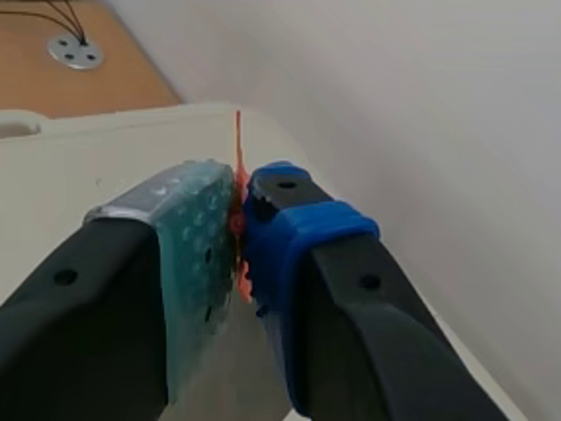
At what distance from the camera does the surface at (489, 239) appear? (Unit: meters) 0.726 meters
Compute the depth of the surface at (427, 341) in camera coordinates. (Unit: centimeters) 7.9 centimeters
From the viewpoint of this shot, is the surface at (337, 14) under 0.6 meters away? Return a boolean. False
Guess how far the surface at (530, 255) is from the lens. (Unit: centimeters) 69.6 centimeters
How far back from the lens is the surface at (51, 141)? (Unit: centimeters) 57.9 centimeters
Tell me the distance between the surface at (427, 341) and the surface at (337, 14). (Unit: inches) 30.4 inches
